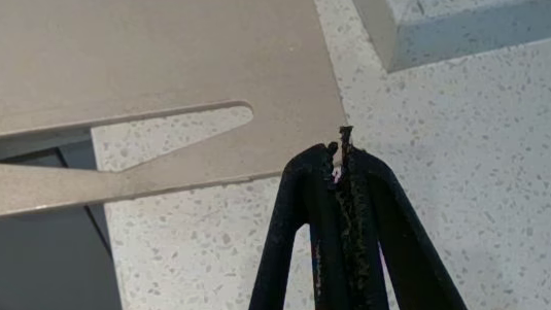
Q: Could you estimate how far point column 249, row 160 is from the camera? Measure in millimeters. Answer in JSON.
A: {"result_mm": 343}
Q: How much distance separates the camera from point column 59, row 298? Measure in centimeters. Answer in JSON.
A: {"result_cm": 60.8}
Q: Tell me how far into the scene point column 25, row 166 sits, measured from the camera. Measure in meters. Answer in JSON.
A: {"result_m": 0.339}
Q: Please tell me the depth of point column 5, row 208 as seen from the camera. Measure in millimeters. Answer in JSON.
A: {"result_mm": 327}
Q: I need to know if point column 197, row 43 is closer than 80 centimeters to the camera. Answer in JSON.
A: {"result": true}
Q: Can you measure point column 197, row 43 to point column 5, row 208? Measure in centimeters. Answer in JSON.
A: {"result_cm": 13.7}
